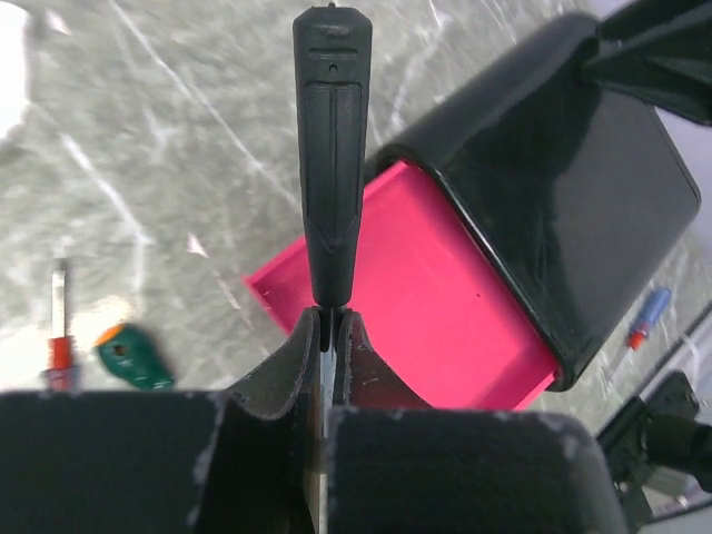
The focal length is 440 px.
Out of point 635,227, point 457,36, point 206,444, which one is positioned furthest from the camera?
point 457,36

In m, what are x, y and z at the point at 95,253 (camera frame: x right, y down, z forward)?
(-0.197, -0.013, 0.327)

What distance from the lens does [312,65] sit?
0.10 meters

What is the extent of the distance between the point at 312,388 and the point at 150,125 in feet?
1.11

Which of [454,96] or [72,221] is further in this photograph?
[72,221]

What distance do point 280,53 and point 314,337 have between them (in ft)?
1.19

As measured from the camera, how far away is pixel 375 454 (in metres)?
0.03

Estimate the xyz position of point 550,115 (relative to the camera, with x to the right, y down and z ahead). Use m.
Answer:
(0.122, -0.096, 0.269)

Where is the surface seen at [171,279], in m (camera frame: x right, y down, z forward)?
(-0.146, 0.008, 0.347)

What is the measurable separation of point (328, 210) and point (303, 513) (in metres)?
0.07

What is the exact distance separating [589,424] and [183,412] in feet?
1.93

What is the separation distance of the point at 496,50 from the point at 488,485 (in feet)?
1.86

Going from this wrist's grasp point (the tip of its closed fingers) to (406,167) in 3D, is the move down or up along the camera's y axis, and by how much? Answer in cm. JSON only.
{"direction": "up", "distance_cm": 7.6}

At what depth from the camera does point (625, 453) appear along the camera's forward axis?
0.52 meters

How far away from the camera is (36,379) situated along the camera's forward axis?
0.31m

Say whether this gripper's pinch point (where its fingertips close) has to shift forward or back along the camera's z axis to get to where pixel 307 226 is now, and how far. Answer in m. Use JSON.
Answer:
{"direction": "back", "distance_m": 0.024}

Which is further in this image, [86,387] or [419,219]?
[86,387]

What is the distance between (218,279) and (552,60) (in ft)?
0.95

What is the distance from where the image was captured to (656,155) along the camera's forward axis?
0.31 meters

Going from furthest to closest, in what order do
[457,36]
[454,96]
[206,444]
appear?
[457,36], [454,96], [206,444]

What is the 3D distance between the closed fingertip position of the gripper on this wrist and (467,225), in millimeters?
122

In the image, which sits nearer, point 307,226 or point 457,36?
point 307,226

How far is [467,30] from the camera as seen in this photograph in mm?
488

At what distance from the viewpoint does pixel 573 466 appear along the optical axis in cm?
3.0

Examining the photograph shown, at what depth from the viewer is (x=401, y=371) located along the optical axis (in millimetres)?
282

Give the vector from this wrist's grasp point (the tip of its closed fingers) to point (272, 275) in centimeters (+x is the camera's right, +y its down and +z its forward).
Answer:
(-4.0, -1.5, 9.4)

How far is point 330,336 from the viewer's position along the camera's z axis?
0.12 m
